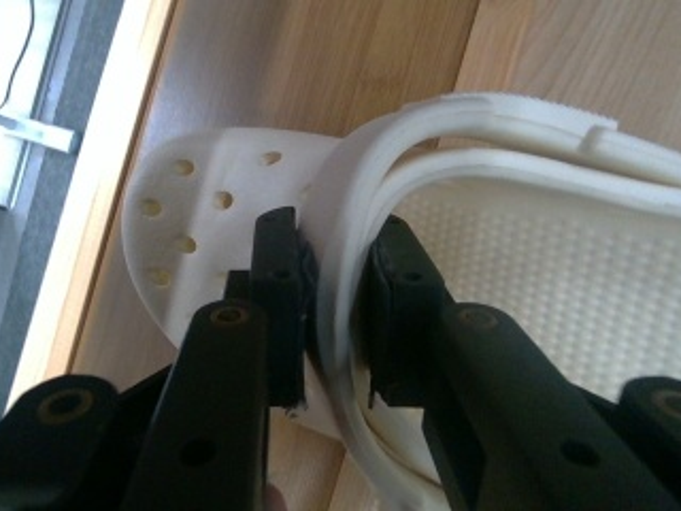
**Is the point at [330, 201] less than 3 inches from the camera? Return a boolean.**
False

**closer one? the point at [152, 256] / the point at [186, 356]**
point at [186, 356]

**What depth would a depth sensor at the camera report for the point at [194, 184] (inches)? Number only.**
6.9

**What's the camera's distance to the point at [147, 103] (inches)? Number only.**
10.8

